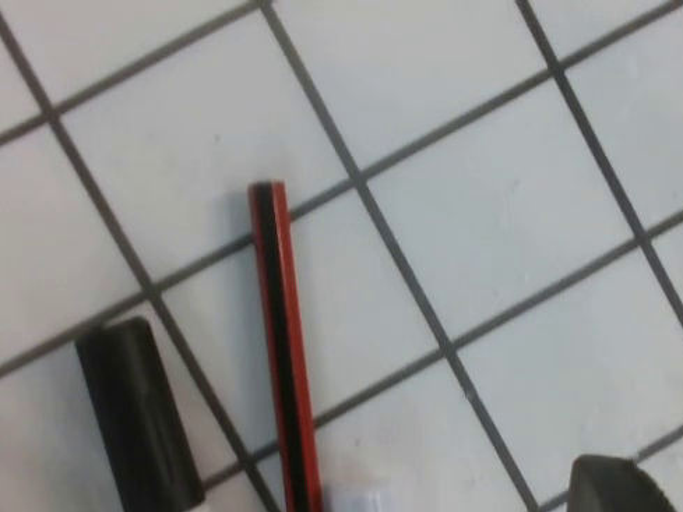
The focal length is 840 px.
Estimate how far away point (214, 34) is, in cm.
17.1
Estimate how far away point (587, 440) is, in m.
0.18
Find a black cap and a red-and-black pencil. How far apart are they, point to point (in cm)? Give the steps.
Black cap: at (141, 428), depth ≈ 15.7 cm
Red-and-black pencil: at (266, 196), depth ≈ 16.6 cm
Gap across the image ≈ 5.0 cm
Depth gap = 16.6 - 15.7 = 0.9 cm
Straight-line distance = sqrt(gap across the image^2 + depth gap^2) = sqrt(5.0^2 + 0.9^2) = 5.1 cm
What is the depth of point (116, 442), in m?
0.16
